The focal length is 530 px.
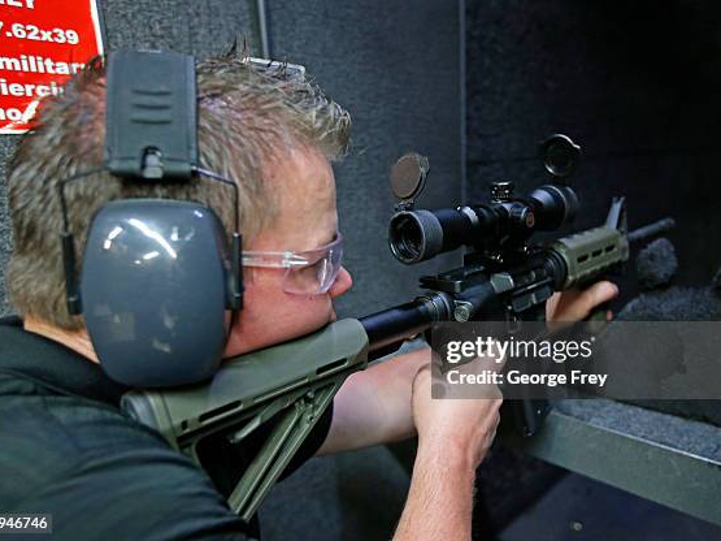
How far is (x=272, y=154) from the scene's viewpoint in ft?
1.68

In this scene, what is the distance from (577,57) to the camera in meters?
1.37

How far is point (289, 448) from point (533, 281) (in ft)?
1.49

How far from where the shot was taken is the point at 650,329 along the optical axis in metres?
0.90

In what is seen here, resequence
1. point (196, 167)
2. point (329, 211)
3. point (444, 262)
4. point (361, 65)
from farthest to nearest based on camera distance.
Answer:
point (444, 262) → point (361, 65) → point (329, 211) → point (196, 167)

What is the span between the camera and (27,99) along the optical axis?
2.33 ft

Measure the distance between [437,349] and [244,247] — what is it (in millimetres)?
341

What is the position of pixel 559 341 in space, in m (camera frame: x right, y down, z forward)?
(0.36, 0.13, 0.96)

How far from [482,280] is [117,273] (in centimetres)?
51

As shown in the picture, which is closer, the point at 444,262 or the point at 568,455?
the point at 568,455

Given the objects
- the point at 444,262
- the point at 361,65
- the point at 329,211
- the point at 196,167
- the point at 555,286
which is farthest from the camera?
the point at 444,262

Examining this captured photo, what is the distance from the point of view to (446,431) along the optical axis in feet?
2.22

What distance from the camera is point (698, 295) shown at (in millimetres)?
875

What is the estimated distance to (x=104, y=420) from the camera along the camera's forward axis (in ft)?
1.45

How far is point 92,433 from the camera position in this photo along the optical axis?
43 centimetres

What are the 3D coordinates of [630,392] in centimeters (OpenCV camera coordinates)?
(46, 21, 91)

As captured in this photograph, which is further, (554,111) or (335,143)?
(554,111)

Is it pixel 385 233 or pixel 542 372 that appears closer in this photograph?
pixel 542 372

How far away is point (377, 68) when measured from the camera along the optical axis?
107 cm

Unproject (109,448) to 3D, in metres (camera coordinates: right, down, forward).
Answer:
(-0.20, 0.14, 0.42)

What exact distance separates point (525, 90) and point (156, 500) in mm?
1178

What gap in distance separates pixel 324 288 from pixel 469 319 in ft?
0.76

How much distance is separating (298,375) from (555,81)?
1102 mm
